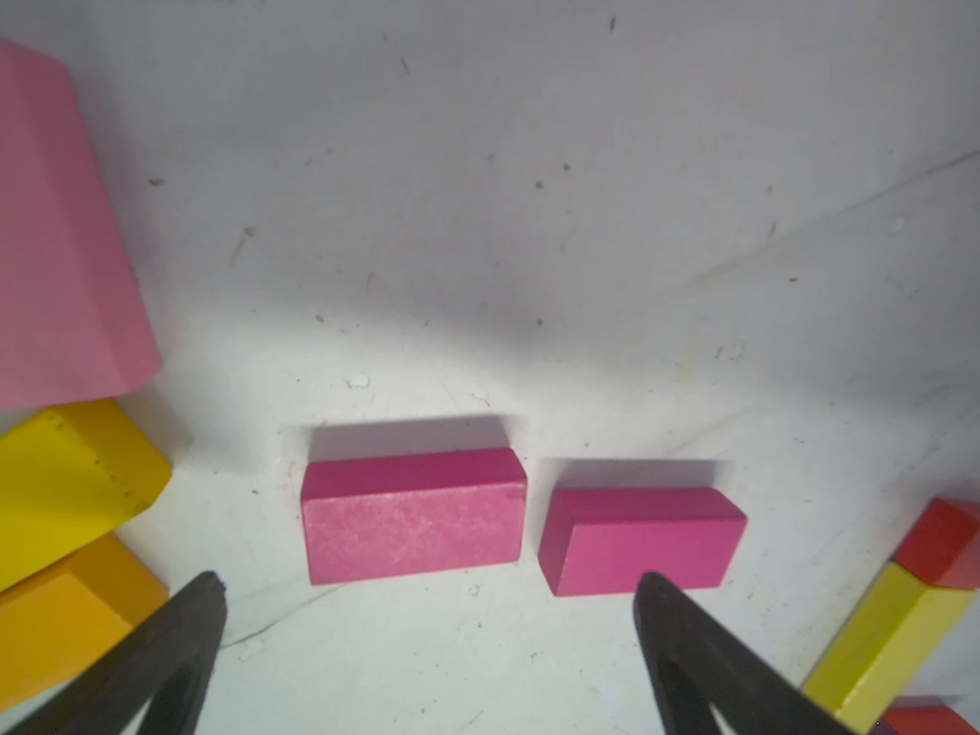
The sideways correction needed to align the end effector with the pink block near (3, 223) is 77 mm left.
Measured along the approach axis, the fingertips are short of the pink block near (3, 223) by 14 mm.
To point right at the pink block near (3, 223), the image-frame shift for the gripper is up.
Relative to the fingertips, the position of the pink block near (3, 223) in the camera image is higher.
